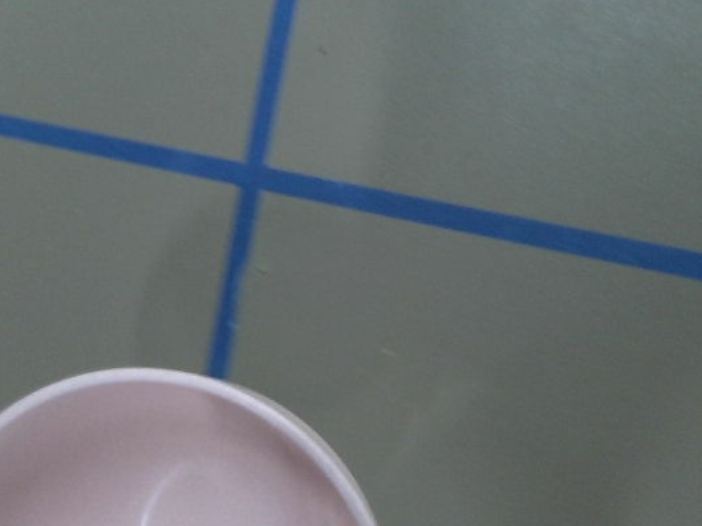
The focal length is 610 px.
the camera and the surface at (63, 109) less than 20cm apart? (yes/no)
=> no
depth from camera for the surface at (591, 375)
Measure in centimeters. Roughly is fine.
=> ~25cm
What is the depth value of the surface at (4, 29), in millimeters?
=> ~322mm
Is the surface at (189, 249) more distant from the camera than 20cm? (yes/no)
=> yes
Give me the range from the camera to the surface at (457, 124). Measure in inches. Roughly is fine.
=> ~11in
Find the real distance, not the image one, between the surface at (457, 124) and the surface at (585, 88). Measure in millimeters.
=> ~54mm
